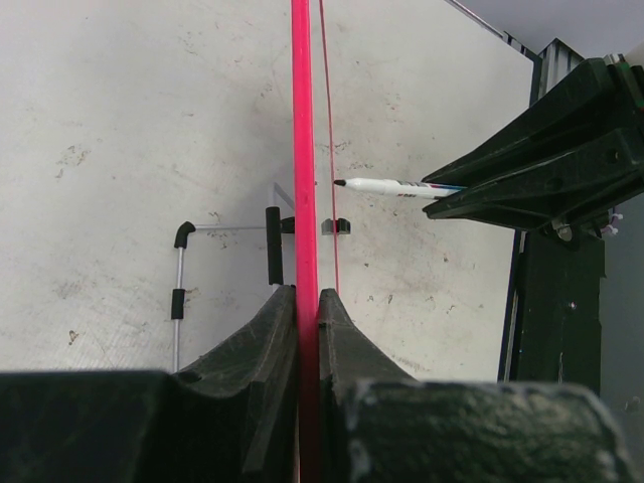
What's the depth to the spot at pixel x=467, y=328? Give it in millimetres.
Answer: 497
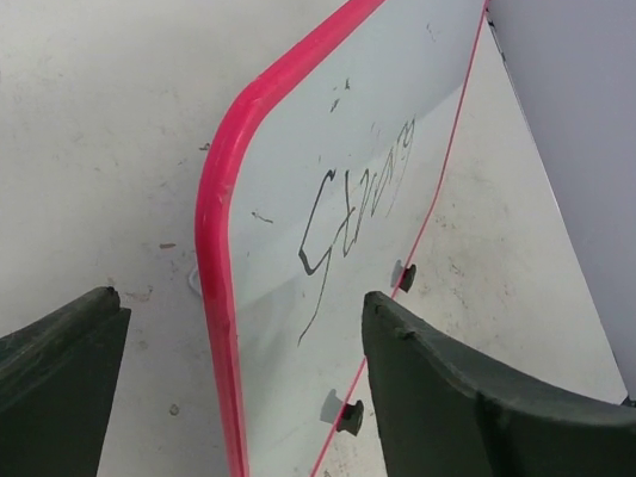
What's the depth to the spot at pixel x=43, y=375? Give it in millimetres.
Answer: 89
